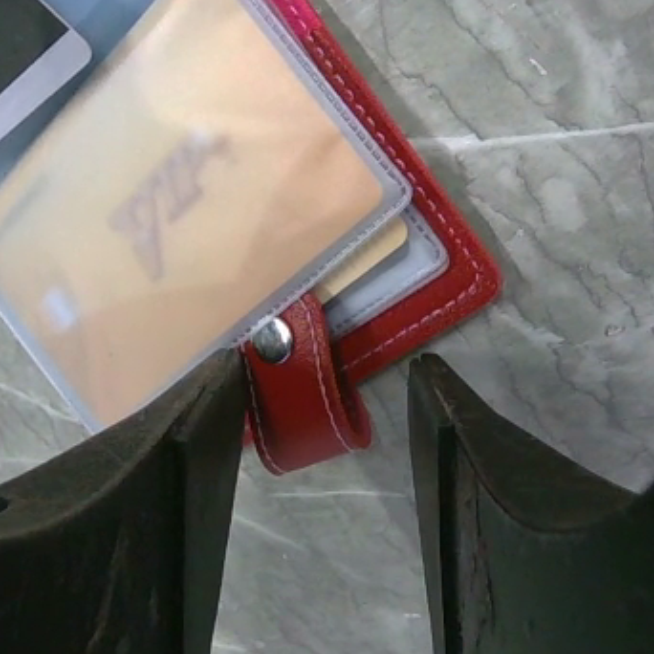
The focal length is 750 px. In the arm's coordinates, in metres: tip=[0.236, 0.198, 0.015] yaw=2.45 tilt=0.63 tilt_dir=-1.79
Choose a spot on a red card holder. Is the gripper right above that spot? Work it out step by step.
Red card holder: at (308, 417)
Spot straight below the gripper: (339, 358)
Offset right in the picture ≈ -0.002 m
Offset up in the picture ≈ -0.008 m
Picture right, in the arm's axes = (cos(yaw), sin(yaw)) = (cos(2.45), sin(2.45)) = (-0.770, 0.638)
Picture up, in the arm's axes = (-sin(yaw), cos(yaw)) = (-0.638, -0.770)
Move = offset right × picture right + offset up × picture up = -0.002 × (-0.770, 0.638) + (-0.008) × (-0.638, -0.770) = (0.007, 0.005) m
Goal = tip + move = (0.236, 0.198) + (0.007, 0.005) = (0.243, 0.203) m
Length of the move = √(0.007² + 0.005²) = 0.009 m
Lined up (within 0.02 m)? 0.009 < 0.02, so yes
